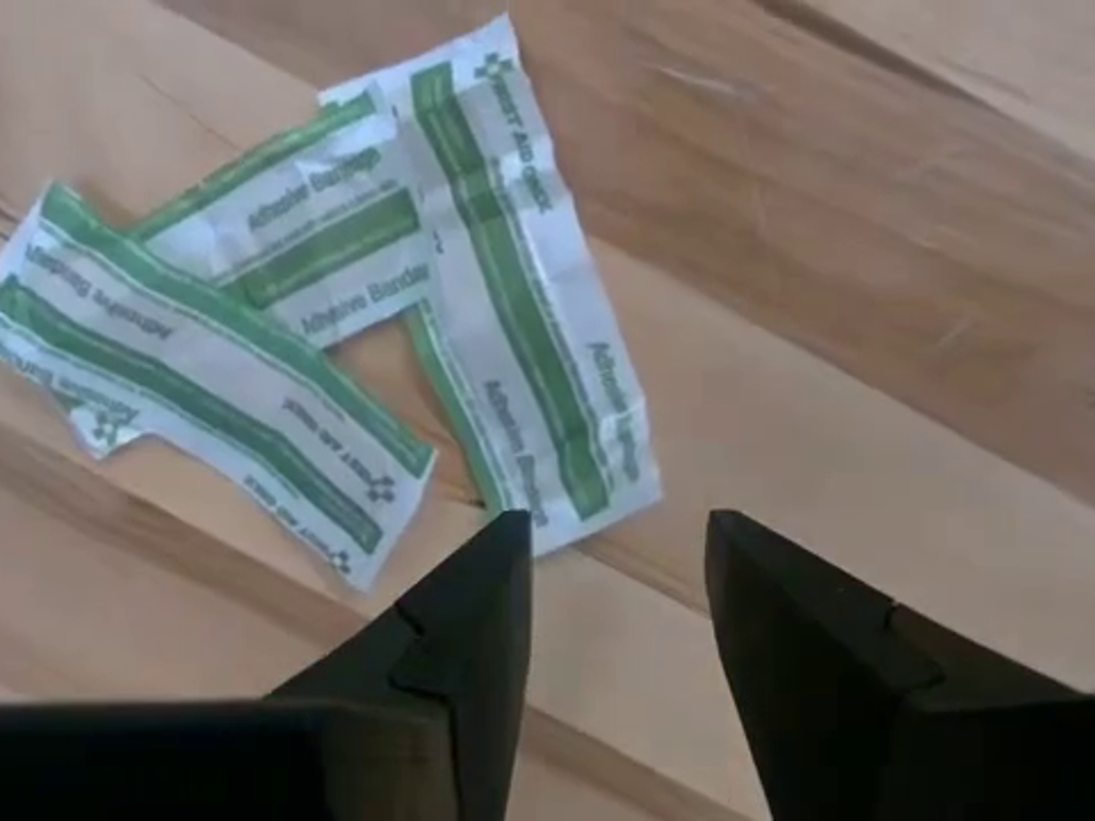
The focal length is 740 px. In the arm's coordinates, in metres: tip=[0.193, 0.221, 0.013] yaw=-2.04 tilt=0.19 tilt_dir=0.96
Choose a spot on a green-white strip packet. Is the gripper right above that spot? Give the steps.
Green-white strip packet: at (106, 322)
Going straight down, the gripper lands at: (645, 466)
Gap right in the image ≈ -0.102 m
Gap up in the image ≈ 0.022 m
Image right, in the arm's axes = (cos(yaw), sin(yaw)) = (cos(-2.04), sin(-2.04)) = (-0.452, -0.892)
Image up, in the arm's axes = (-sin(yaw), cos(yaw)) = (0.892, -0.452)
Move = gap right · image right + gap up · image up = -0.102 · (-0.452, -0.892) + 0.022 · (0.892, -0.452) = (0.066, 0.081) m
Target = tip + move = (0.193, 0.221) + (0.066, 0.081) = (0.259, 0.302) m
Distance to move = √(0.066² + 0.081²) = 0.104 m
Lined up (within 0.02 m)? 0.104 ≥ 0.02, so no
